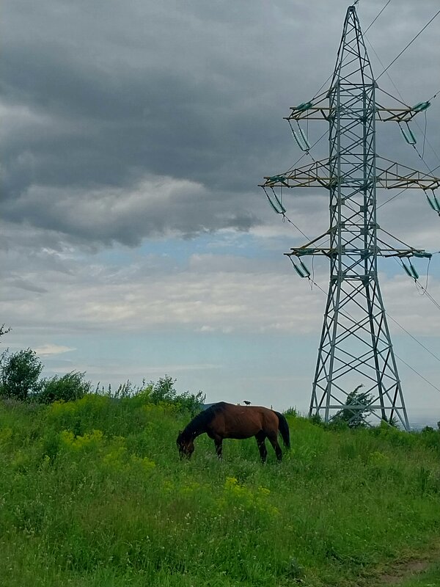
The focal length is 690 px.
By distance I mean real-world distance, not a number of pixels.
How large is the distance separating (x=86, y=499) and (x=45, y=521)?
38.6 inches

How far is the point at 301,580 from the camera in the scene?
812cm

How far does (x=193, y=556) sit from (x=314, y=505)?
3426mm

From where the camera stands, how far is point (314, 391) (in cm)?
2611

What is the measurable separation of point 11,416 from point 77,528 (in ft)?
25.1

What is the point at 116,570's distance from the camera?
24.4ft

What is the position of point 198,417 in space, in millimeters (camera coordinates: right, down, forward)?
(-450, 2586, 14422)

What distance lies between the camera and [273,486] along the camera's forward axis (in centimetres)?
1227

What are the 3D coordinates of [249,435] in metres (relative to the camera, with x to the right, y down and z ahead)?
(0.64, 3.08, 15.05)

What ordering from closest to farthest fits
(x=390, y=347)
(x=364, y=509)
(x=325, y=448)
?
(x=364, y=509), (x=325, y=448), (x=390, y=347)

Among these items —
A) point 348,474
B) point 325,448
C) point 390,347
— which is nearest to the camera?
point 348,474

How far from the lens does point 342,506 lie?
1117 centimetres

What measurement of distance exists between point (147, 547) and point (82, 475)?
2.67 m

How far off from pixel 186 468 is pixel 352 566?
4229mm

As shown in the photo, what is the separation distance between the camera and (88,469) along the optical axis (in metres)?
10.7

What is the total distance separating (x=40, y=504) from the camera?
8.83 metres

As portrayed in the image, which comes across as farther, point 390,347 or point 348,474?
point 390,347

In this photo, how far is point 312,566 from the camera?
28.6ft

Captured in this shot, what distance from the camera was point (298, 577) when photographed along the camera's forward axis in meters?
8.25

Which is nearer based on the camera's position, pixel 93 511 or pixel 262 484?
pixel 93 511

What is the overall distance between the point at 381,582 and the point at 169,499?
297 cm

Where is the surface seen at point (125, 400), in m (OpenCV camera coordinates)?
(-2.46, 2.79, 17.98)

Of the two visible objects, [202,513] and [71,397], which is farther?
[71,397]
